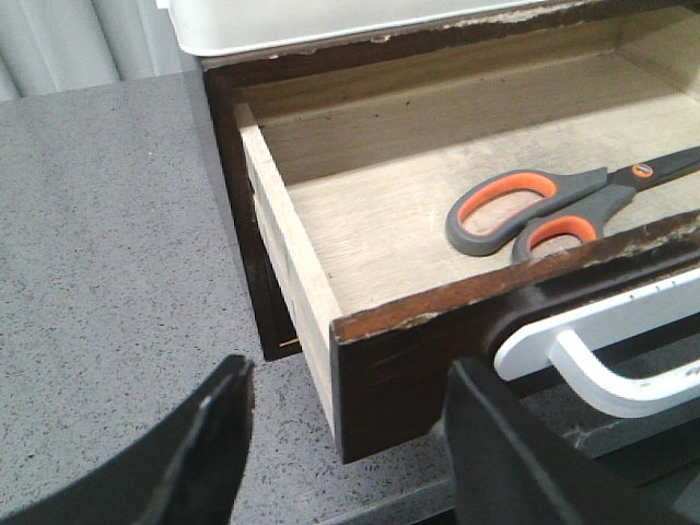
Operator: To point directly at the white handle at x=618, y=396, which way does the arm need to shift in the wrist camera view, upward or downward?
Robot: down
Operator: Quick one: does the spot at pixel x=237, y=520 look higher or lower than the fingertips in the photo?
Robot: lower
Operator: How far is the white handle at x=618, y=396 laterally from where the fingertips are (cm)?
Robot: right: 8.3
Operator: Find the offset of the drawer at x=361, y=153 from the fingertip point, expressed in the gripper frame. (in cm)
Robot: right: 1.0, up: 0.5, forward: 23.7
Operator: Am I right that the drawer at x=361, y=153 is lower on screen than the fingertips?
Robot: no
